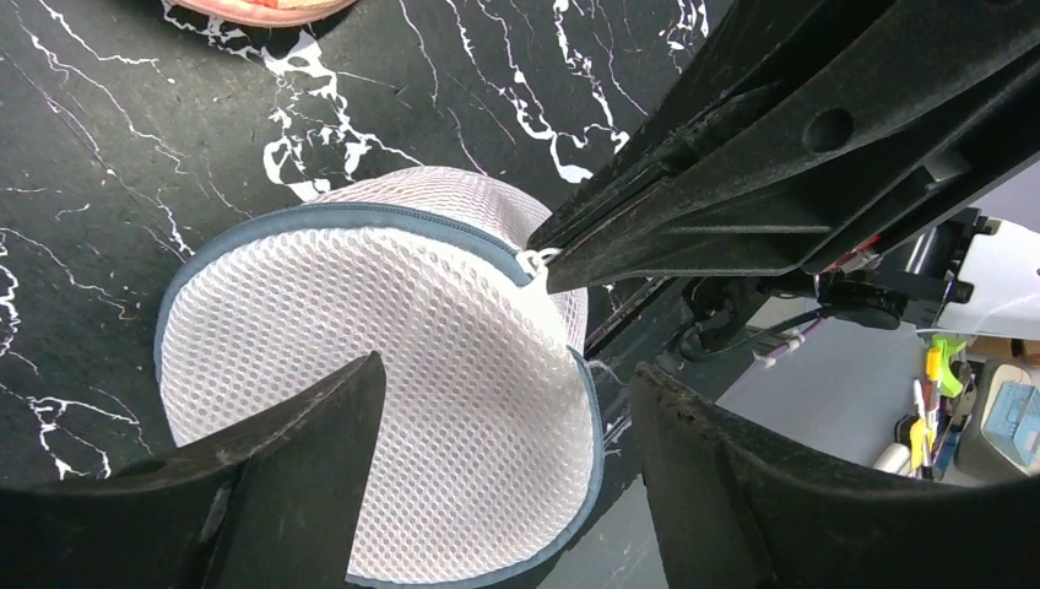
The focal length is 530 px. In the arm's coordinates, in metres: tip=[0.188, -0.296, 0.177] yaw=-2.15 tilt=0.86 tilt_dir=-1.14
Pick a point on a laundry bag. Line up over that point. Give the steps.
Laundry bag: pixel (388, 269)
Spot straight below the gripper: (503, 366)
Error right in the picture ≈ -0.028 m
Error up in the picture ≈ 0.028 m
Picture right, in the arm's axes = (cos(yaw), sin(yaw)) = (cos(-2.15), sin(-2.15)) = (-0.547, -0.837)
Picture up, in the arm's axes = (-sin(yaw), cos(yaw)) = (0.837, -0.547)
Move = error right · picture right + error up · picture up = -0.028 · (-0.547, -0.837) + 0.028 · (0.837, -0.547) = (0.039, 0.008) m
Target = tip + move = (0.188, -0.296) + (0.039, 0.008) = (0.227, -0.288) m
Distance to move = √(0.039² + 0.008²) = 0.040 m
Lined up before moving (within 0.02 m)? 0.040 ≥ 0.02, so no
